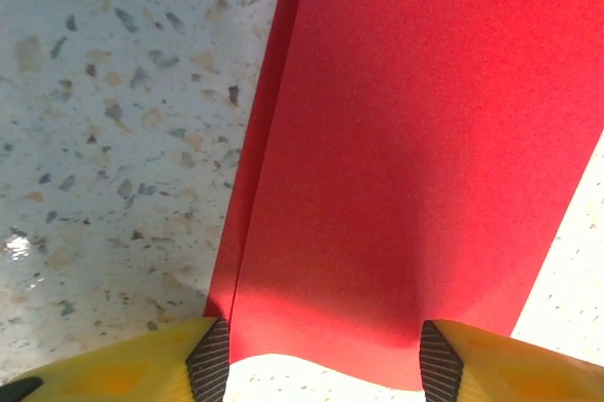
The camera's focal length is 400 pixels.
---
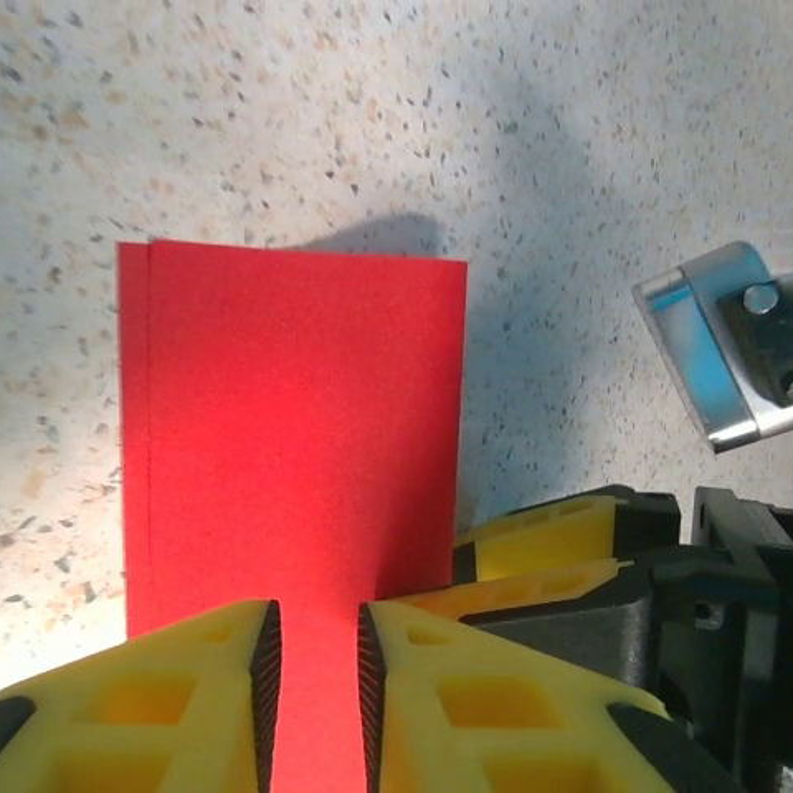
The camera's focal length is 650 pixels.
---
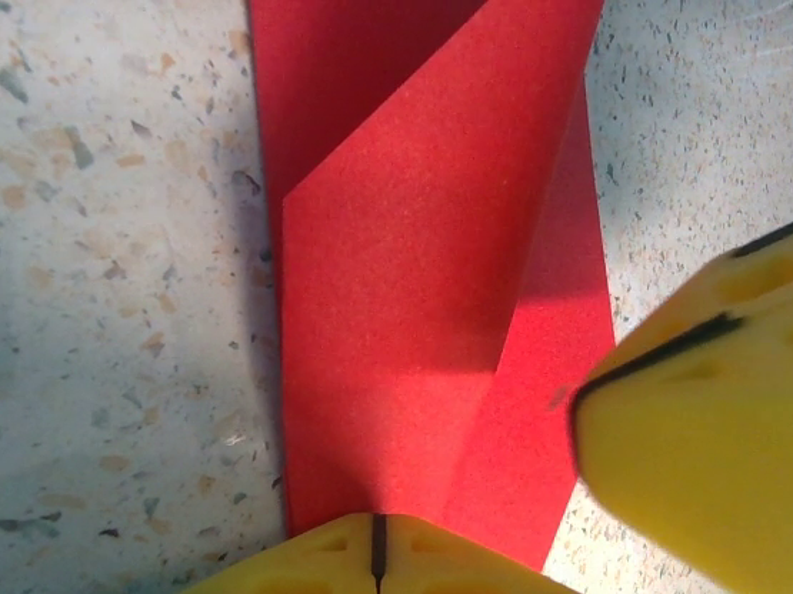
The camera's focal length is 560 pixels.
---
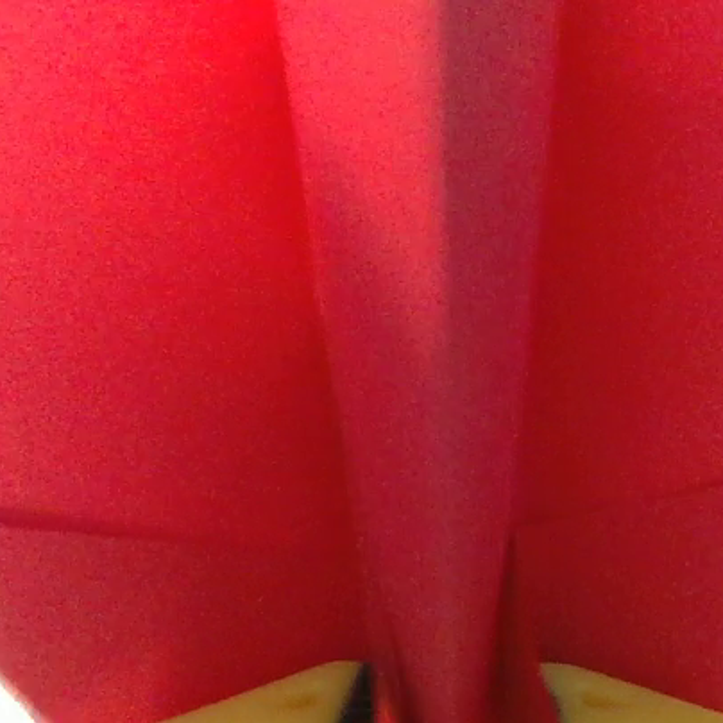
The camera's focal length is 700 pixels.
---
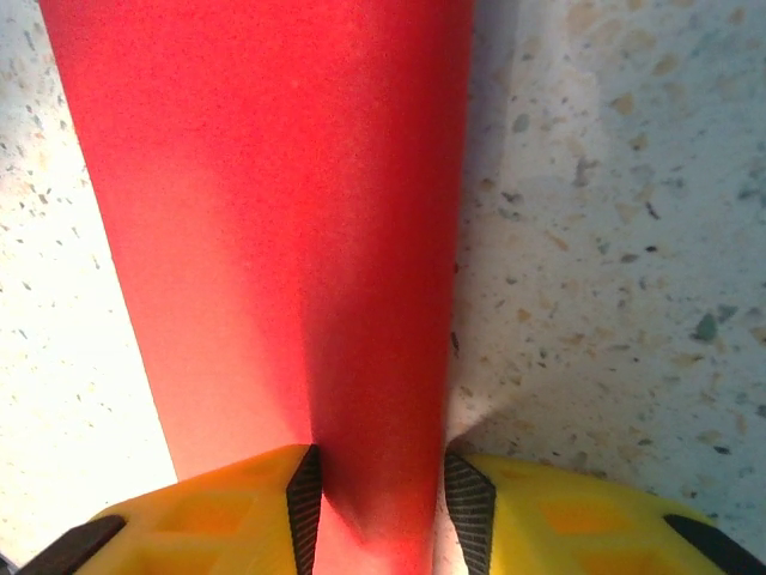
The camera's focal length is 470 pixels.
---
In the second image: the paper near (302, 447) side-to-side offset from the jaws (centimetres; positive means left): 0.4
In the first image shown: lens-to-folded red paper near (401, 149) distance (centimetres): 9.1
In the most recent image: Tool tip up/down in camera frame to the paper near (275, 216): up
